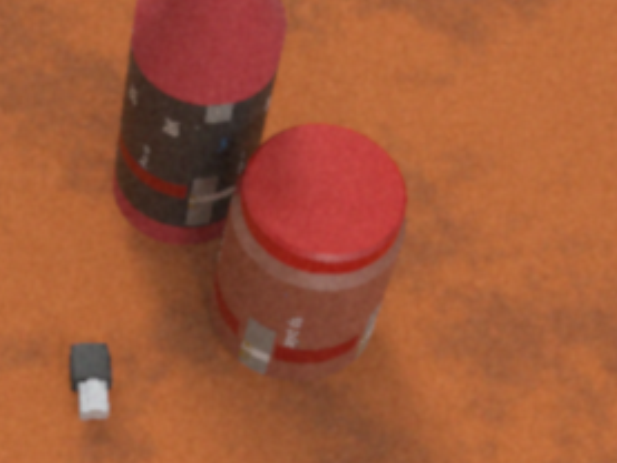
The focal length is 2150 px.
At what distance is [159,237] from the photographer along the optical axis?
3.259 ft

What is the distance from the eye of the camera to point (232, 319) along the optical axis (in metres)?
0.943

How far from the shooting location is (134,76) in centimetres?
91.9

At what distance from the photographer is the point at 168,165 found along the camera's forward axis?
0.945 metres

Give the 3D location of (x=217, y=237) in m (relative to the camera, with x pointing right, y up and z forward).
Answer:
(-0.043, -0.003, 1.001)

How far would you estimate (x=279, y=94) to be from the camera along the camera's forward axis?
3.452 ft

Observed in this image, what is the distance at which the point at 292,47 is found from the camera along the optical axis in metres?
1.069

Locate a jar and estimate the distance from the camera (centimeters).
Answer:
(308,252), 88.0 centimeters

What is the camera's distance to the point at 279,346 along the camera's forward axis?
93.6 centimetres

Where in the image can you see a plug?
(90, 377)

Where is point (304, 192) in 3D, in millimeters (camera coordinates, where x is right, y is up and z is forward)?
(-2, 16, 895)

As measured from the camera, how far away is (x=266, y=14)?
2.920ft
